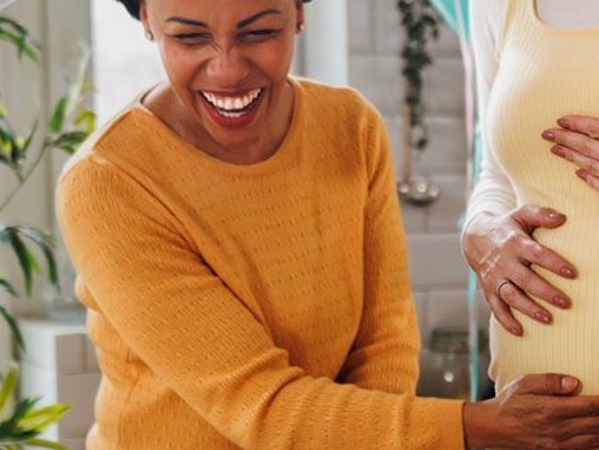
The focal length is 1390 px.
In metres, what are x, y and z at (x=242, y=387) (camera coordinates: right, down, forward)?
(-0.06, 0.17, 1.50)

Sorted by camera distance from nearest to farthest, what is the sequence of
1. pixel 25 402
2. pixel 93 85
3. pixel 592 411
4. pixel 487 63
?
1. pixel 592 411
2. pixel 487 63
3. pixel 25 402
4. pixel 93 85

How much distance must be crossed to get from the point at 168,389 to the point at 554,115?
52 cm

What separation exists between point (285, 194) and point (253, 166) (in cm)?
5

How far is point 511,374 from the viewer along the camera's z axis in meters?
1.56

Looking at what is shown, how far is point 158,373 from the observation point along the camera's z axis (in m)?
1.54

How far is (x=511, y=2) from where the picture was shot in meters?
1.60

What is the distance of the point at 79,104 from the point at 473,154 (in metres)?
0.95

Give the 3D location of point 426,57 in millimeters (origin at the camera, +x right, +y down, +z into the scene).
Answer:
(312, -412, 3404)

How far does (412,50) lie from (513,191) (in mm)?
1745

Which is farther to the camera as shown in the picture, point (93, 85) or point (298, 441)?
point (93, 85)

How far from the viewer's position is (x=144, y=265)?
1.54 meters

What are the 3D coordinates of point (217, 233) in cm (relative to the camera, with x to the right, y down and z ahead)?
(-9, 1, 160)

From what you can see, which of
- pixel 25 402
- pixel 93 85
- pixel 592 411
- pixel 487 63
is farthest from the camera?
pixel 93 85

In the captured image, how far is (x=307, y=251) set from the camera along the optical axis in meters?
1.64

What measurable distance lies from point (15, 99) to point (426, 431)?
6.61 ft

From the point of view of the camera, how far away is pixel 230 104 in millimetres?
1582

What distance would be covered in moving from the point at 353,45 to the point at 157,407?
6.24ft

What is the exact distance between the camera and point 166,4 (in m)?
1.54

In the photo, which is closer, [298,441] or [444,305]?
[298,441]

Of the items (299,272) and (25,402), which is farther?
(25,402)

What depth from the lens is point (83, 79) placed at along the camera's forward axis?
129 inches

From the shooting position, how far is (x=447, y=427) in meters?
1.47
